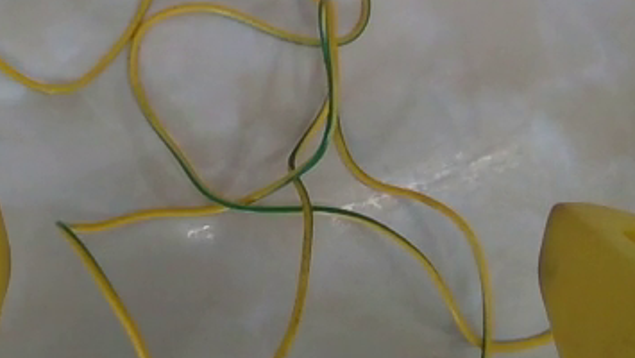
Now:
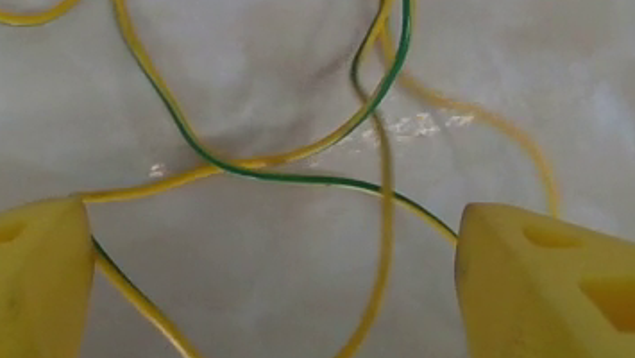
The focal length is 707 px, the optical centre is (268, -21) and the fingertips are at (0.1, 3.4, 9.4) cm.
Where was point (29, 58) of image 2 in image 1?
[68, 122]
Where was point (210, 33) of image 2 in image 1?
[207, 98]
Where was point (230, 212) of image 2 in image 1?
[230, 239]
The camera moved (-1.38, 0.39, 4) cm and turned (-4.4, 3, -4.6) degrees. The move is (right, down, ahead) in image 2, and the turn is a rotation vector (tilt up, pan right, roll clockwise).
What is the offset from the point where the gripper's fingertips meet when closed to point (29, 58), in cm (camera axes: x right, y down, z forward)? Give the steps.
Match in image 1: (68, 122)
Lens distortion: small
With the camera's turn undone = (68, 122) rotated by (4.4, -3, 4.6) degrees = (21, 50)
Parallax in x = 21 - 29 = -8 px, too small to triangulate
Depth ≈ 12.3 cm
Right of the camera = (x - centre x) * depth / focal length = (29 - 268) * 12.3 / 707 = -4.2 cm
Down from the camera = (y - centre y) * depth / focal length = (58 - (-21)) * 12.3 / 707 = 1.4 cm
Offset = (right, down, depth) - fingertips = (-4.2, 1.4, 12.3) - (0.1, 3.4, 9.4) = (-4.3, -2.0, 2.9) cm
Is that point where the fingertips would close? no
